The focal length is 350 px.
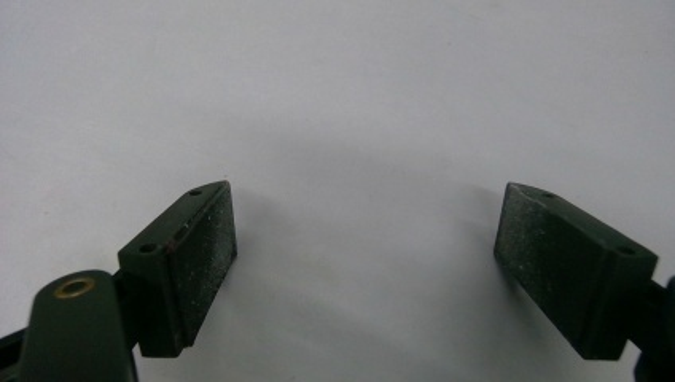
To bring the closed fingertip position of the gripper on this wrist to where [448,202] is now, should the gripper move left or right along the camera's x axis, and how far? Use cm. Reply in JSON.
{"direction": "right", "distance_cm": 3.9}

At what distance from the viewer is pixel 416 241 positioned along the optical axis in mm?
140

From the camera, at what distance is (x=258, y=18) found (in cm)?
18.2

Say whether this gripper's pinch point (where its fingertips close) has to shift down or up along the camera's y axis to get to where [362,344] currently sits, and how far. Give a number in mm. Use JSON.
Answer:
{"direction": "down", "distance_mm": 47}

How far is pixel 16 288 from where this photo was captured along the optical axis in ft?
0.42

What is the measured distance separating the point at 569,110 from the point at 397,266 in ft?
0.38

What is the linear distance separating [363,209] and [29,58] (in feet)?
0.59

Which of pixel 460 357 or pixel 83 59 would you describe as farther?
pixel 83 59

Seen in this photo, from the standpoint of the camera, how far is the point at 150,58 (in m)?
0.17

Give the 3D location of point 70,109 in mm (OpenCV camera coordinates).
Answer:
(-124, -39, 160)

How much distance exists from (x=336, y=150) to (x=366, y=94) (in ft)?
0.11

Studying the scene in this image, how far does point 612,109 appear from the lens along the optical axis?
0.17 m

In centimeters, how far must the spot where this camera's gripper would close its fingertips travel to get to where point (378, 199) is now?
3.6

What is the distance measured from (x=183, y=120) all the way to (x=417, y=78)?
0.373 ft

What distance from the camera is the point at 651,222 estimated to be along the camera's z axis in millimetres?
145

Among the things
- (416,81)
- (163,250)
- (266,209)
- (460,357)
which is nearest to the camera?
(163,250)

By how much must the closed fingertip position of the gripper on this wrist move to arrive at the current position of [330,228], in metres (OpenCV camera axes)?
(-0.011, 0.007, 0.029)

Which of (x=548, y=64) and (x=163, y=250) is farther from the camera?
(x=548, y=64)

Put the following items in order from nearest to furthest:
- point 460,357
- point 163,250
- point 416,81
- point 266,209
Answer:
point 163,250 → point 460,357 → point 266,209 → point 416,81

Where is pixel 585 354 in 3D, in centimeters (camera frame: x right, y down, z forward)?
(5.5, 3.6, 7.5)

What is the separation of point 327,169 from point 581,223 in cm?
9.6

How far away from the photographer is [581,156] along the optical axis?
156 millimetres

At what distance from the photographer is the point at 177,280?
71 millimetres

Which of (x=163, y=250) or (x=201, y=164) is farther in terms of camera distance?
(x=201, y=164)

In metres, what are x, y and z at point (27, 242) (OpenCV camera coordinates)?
(-0.122, 0.020, 0.136)

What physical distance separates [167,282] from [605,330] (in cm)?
9.2

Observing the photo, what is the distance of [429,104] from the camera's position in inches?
6.51
